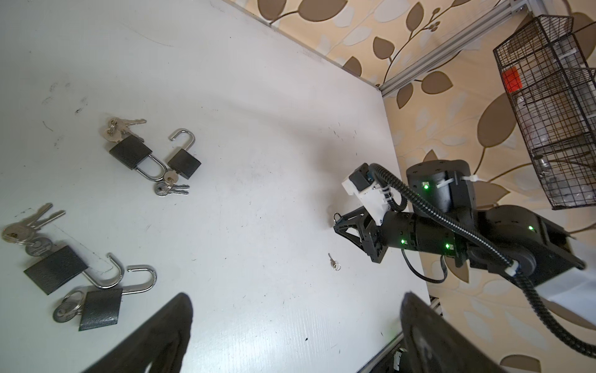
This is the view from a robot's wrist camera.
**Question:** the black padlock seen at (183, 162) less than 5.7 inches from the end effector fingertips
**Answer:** No

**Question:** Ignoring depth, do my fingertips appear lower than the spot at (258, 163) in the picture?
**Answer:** Yes

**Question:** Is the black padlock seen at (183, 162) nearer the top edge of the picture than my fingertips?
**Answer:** Yes

